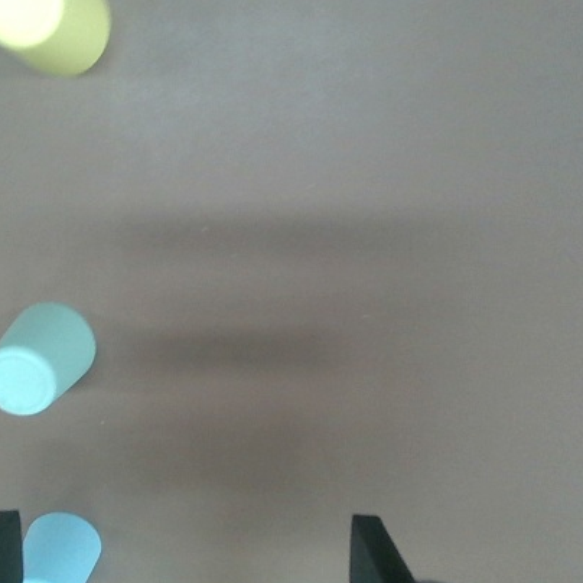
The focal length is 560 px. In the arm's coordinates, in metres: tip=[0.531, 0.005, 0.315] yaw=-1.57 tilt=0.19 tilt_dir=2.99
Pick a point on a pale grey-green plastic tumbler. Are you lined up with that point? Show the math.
Pale grey-green plastic tumbler: at (46, 349)
Going straight down, the gripper lands at: (222, 280)
Offset right in the picture ≈ -0.131 m
Offset up in the picture ≈ -0.036 m
Picture right, in the arm's axes = (cos(yaw), sin(yaw)) = (cos(-1.57), sin(-1.57)) = (0.001, -1.000)
Picture up, in the arm's axes = (-sin(yaw), cos(yaw)) = (1.000, 0.001)
Move = offset right * picture right + offset up * picture up = -0.131 * (0.001, -1.000) + (-0.036) * (1.000, 0.001) = (-0.036, 0.131) m
New position = tip + move = (0.531, 0.005) + (-0.036, 0.131) = (0.495, 0.136) m
Distance to move = sqrt((-0.036)^2 + 0.131^2) = 0.136 m
Lined up (within 0.02 m)? 0.136 >= 0.02, so no
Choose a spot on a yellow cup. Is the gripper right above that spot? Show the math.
Yellow cup: at (49, 19)
Going straight down, the gripper lands at: (222, 280)
Offset right in the picture ≈ -0.100 m
Offset up in the picture ≈ 0.183 m
Picture right, in the arm's axes = (cos(yaw), sin(yaw)) = (cos(-1.57), sin(-1.57)) = (0.001, -1.000)
Picture up, in the arm's axes = (-sin(yaw), cos(yaw)) = (1.000, 0.001)
Move = offset right * picture right + offset up * picture up = -0.100 * (0.001, -1.000) + 0.183 * (1.000, 0.001) = (0.183, 0.100) m
New position = tip + move = (0.531, 0.005) + (0.183, 0.100) = (0.714, 0.105) m
Distance to move = sqrt(0.183^2 + 0.100^2) = 0.209 m
Lined up (within 0.02 m)? 0.209 >= 0.02, so no
